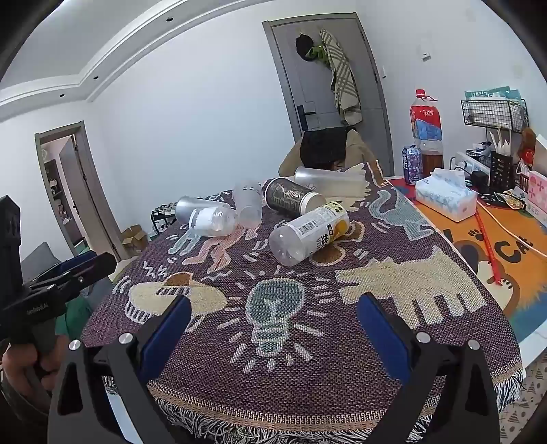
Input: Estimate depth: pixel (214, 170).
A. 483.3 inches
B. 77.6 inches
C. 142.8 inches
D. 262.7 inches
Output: B. 77.6 inches
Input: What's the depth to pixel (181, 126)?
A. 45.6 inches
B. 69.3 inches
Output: B. 69.3 inches
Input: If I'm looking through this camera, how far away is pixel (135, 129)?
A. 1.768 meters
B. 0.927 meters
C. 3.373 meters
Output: A. 1.768 meters
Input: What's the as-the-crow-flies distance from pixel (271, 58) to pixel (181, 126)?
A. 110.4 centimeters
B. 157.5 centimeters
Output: A. 110.4 centimeters
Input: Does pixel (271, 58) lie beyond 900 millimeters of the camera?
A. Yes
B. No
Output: A. Yes
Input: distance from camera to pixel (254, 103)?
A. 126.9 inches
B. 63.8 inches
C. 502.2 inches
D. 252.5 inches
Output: B. 63.8 inches
